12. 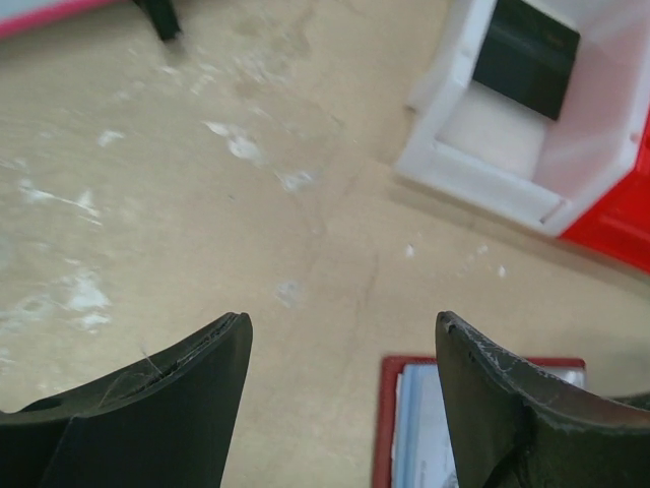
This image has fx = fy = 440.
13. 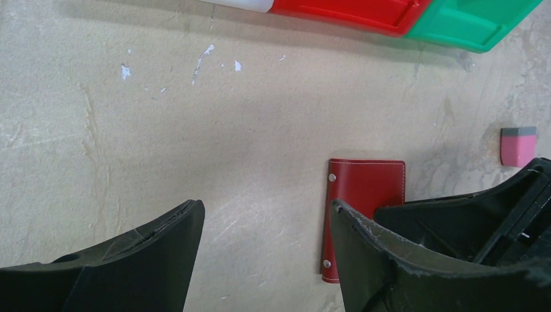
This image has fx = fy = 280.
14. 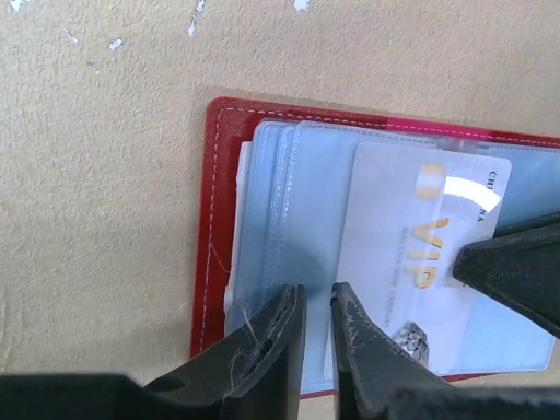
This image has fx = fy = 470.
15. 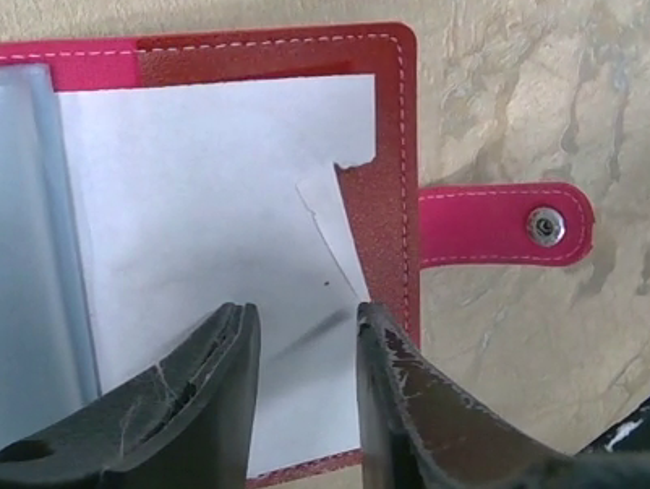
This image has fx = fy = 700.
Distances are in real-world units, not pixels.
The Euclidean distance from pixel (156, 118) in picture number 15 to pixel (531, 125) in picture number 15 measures one hundred six millimetres.
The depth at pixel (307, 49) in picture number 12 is two hundred seventy-seven millimetres.
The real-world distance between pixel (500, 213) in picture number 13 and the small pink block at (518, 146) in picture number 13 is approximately two hundred thirty-seven millimetres.
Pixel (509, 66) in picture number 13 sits three hundred fifty-seven millimetres from the camera.
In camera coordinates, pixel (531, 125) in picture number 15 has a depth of one hundred ninety-three millimetres.
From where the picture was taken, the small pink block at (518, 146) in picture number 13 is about three hundred forty-six millimetres away.
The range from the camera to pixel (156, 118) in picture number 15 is one hundred forty millimetres.
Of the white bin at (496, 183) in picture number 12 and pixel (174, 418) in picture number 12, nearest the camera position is pixel (174, 418) in picture number 12.
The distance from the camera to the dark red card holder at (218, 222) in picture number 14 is one hundred forty-seven millimetres.
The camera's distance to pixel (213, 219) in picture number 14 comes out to one hundred forty-seven millimetres.
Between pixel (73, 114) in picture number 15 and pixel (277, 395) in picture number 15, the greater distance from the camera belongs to pixel (277, 395) in picture number 15.
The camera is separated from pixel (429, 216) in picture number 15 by one hundred seventy-six millimetres.
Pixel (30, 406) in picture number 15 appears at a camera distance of one hundred forty-seven millimetres.
